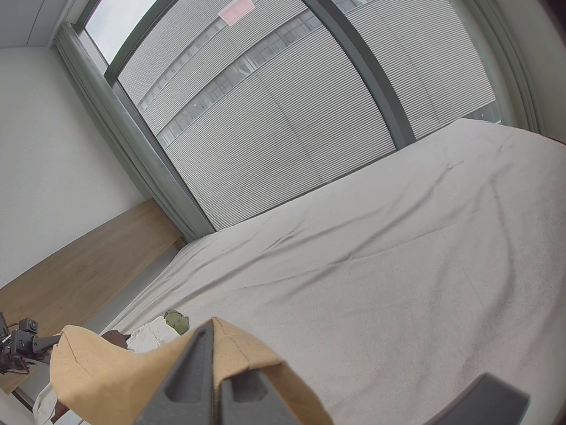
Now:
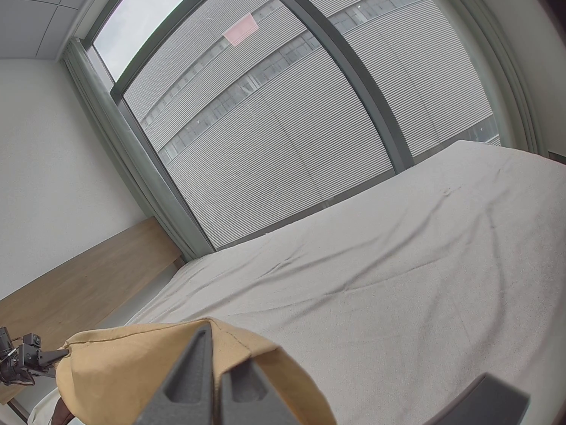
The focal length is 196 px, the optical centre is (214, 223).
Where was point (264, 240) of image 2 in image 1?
[265, 217]
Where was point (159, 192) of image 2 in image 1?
[157, 172]
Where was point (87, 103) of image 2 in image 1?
[81, 87]
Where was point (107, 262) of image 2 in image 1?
[107, 245]
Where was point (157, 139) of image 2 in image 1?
[153, 123]
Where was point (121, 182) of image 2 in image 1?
[118, 165]
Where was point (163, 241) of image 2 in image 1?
[163, 222]
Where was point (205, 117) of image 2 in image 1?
[202, 100]
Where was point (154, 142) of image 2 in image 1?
[151, 125]
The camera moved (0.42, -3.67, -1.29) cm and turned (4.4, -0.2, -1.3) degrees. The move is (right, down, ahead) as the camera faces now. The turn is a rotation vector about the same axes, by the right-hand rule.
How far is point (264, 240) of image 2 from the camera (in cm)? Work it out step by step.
In image 1: (265, 217)
Lens distortion: small
With the camera's turn undone = (265, 217) rotated by (-4.4, 0.2, 1.3) degrees = (266, 233)
Parallax in y = 233 - 240 = -7 px, too small to triangulate
Depth by eye ≈ 107.6 cm
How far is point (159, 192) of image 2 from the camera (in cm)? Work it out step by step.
In image 1: (157, 172)
Lens distortion: small
With the camera's turn undone = (157, 172) rotated by (-4.4, 0.2, 1.3) degrees = (160, 187)
Parallax in y = 187 - 192 = -5 px, too small to triangulate
Depth by eye ≈ 137.9 cm
